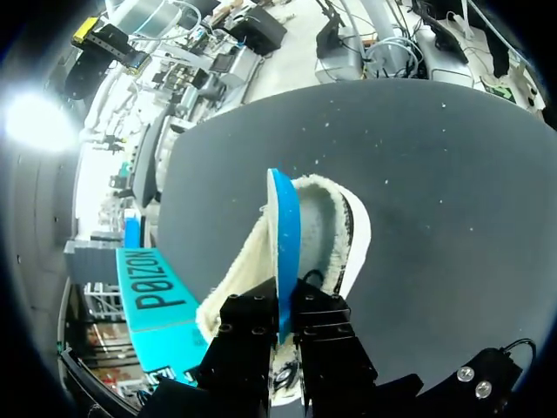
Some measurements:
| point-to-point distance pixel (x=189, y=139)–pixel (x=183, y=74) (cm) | 346.6 |
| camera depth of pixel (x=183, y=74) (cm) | 229.7 |
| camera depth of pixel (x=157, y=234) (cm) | 51.2 |
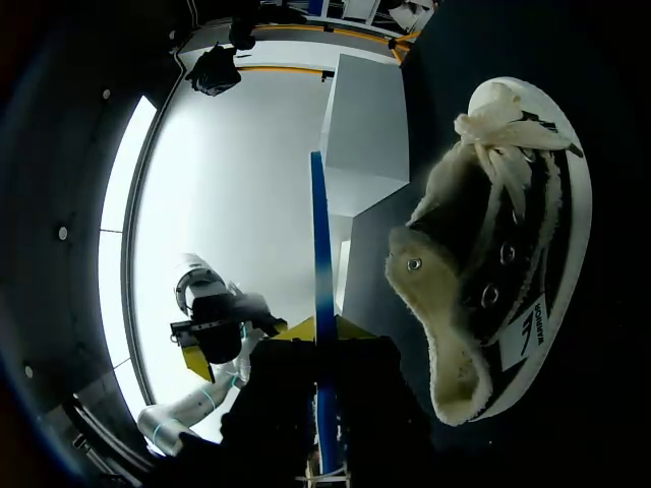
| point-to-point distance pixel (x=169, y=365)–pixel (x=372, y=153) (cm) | 232.3 |
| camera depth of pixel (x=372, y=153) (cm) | 32.0 |
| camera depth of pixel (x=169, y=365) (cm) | 137.1 |
